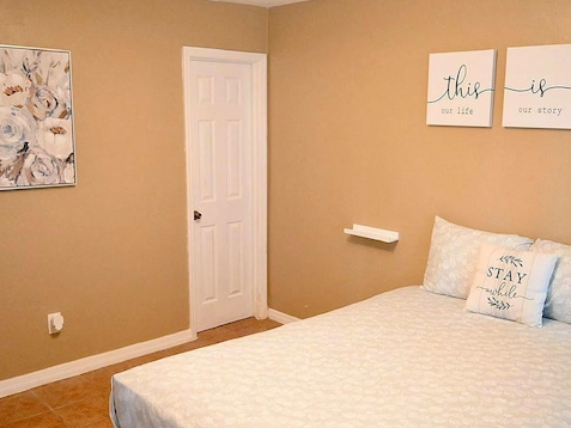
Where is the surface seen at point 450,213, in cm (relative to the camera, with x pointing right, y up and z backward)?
(97, 0, -337)

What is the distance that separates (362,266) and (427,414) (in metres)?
1.99

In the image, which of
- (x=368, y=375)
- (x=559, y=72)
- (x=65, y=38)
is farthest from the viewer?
(x=65, y=38)

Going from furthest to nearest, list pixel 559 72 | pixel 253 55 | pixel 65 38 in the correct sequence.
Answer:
pixel 253 55, pixel 65 38, pixel 559 72

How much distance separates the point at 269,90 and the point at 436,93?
1.47 m

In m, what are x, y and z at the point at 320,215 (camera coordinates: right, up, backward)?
(0.25, -0.01, -4.15)

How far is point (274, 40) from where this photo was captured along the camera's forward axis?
4.29 m

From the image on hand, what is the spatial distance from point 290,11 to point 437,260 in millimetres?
2112

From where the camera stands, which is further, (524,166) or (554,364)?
(524,166)

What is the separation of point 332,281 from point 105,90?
1.98m

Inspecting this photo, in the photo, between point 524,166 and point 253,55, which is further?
point 253,55

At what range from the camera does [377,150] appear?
3.71m

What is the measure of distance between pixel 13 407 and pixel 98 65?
2.05m

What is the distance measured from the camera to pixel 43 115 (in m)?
3.34

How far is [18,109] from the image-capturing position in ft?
10.6

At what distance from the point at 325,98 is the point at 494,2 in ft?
4.27

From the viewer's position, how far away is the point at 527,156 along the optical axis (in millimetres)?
3012

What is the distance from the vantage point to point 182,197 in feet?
13.3

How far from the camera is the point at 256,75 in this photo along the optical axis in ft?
14.2

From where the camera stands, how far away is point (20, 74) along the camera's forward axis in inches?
127

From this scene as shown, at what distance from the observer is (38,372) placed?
351cm

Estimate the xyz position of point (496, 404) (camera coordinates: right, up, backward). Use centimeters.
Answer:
(74, -67, -201)

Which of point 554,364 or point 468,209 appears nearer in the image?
point 554,364
